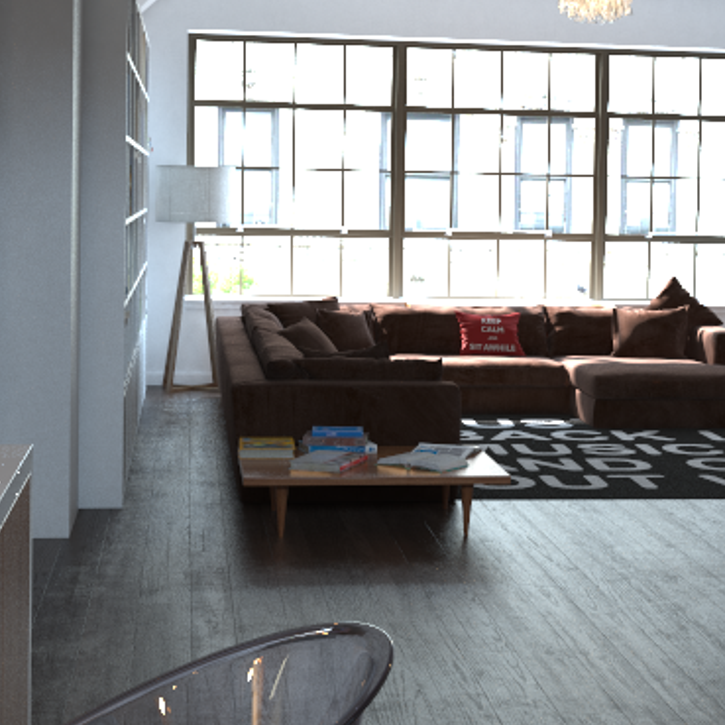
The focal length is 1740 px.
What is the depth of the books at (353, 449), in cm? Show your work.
Edge pixels: (302, 447), (378, 447)
Real size ≈ 34.1 cm
Size in pixels = 378 − 302 = 76 px
Distance = focal length × real size ÷ size in pixels = 1740 × 34.1 ÷ 76 = 780.7 cm
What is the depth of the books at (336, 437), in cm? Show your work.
Edge pixels: (302, 440), (369, 440)
Real size ≈ 29.8 cm
Size in pixels = 369 − 302 = 67 px
Distance = focal length × real size ÷ size in pixels = 1740 × 29.8 ÷ 67 = 773.9 cm
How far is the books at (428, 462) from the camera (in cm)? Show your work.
Edge pixels: (379, 459), (468, 465)
Real size ≈ 38.0 cm
Size in pixels = √((468 − 379)² + (465 − 459)²) = 89 px
Distance = focal length × real size ÷ size in pixels = 1740 × 38.0 ÷ 89 = 742.9 cm
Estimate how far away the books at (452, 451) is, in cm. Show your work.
Edge pixels: (414, 450), (480, 452)
Real size ≈ 29.8 cm
Size in pixels = √((480 − 414)² + (452 − 450)²) = 66 px
Distance = focal length × real size ÷ size in pixels = 1740 × 29.8 ÷ 66 = 785.6 cm
